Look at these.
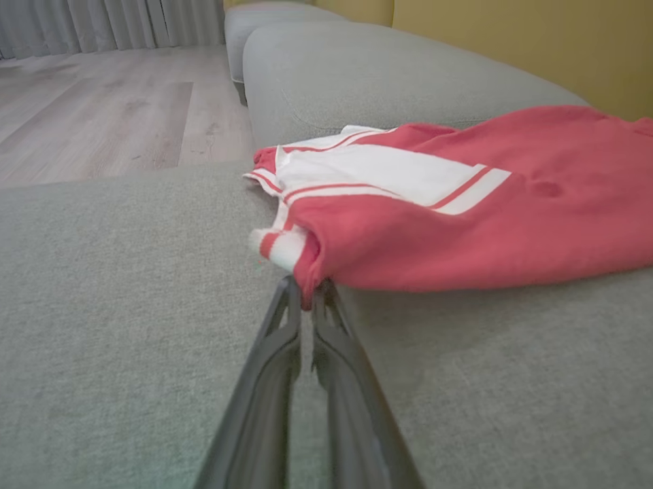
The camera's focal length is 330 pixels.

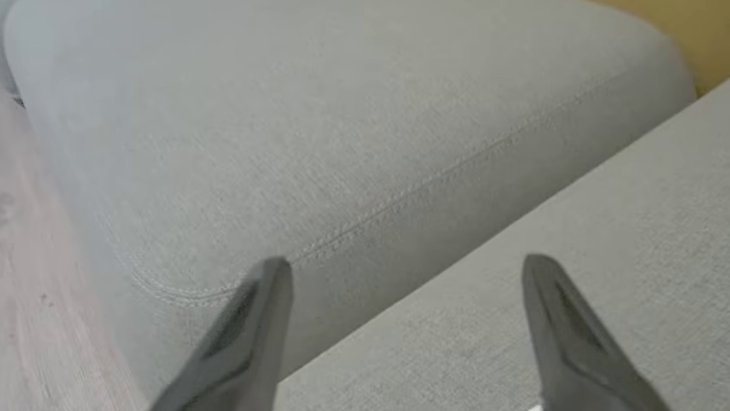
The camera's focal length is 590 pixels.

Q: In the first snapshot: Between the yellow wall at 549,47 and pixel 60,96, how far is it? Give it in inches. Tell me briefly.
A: roughly 85.6 inches
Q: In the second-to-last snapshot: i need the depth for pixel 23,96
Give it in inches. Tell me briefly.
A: Estimated at 66.3 inches.
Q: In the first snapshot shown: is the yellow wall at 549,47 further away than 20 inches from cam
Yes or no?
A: Yes
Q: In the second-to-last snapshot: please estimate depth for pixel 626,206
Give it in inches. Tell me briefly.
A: 7.8 inches, roughly.
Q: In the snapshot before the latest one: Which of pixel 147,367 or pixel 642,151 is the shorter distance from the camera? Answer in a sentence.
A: Pixel 147,367 is closer.
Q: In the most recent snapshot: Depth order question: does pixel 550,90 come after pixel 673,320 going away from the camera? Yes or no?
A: Yes
